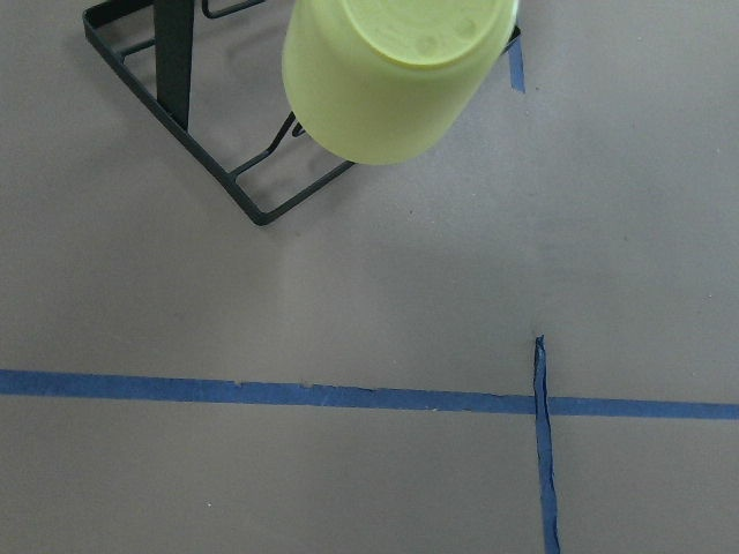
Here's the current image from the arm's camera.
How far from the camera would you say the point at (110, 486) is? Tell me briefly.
Relative to the camera, the point at (110, 486) sits at a depth of 21.8 centimetres.
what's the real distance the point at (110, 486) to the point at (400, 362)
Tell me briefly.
distance from the point at (110, 486) to the point at (400, 362) is roughly 14.1 centimetres
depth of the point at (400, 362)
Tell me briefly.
From the lens, the point at (400, 362) is about 27.6 centimetres away.
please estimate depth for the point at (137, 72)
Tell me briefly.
The point at (137, 72) has a depth from the camera of 26.6 centimetres.
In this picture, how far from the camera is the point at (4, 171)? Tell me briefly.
The z-distance from the camera to the point at (4, 171) is 23.5 centimetres.
